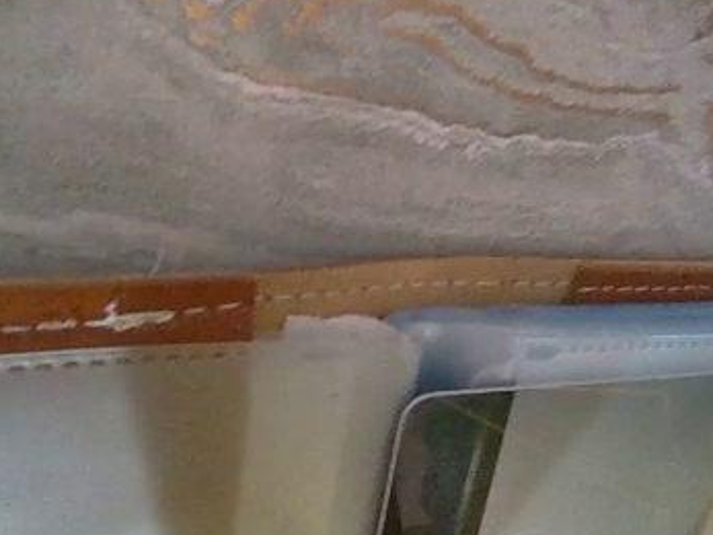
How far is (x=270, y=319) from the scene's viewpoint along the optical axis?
0.263 feet

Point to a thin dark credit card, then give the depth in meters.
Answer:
[432, 488], 0.089 meters

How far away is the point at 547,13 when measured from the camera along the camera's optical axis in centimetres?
8.8

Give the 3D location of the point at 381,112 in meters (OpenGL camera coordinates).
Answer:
(0.003, 0.016, -0.083)

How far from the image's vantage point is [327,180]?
83mm

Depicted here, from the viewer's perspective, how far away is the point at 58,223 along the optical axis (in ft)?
0.238

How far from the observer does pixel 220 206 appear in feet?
0.259

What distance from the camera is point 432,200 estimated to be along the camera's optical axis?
9.0cm

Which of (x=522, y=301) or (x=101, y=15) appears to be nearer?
(x=101, y=15)

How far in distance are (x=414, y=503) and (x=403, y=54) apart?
0.158ft

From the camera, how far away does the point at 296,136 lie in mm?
80

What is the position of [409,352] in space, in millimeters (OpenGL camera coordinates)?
(6, -9, -86)

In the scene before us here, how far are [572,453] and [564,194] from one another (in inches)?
1.25

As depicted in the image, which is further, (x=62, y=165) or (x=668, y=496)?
(x=668, y=496)

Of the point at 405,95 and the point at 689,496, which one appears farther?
the point at 689,496

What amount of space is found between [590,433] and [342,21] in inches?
2.24

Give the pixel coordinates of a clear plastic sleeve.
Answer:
[317, 445]

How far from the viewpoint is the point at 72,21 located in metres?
0.068

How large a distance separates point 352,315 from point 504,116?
1.09 inches
